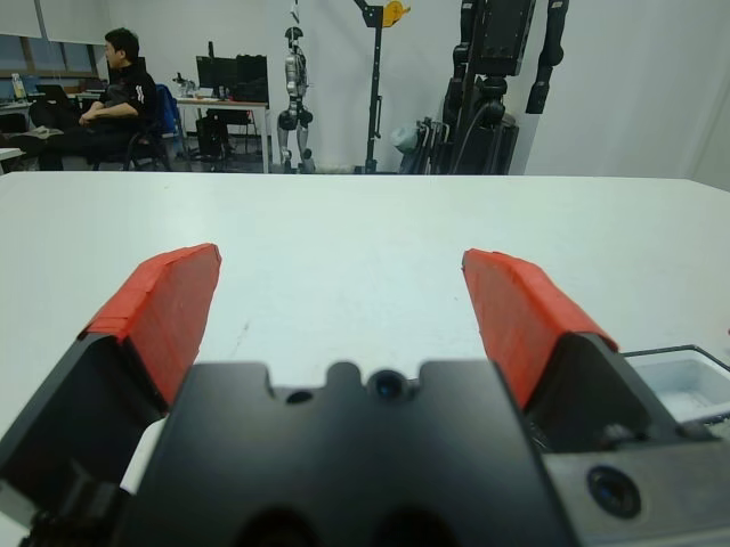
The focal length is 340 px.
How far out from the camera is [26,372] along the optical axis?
19.9cm

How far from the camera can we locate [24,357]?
0.683ft

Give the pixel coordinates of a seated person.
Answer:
(112, 98)
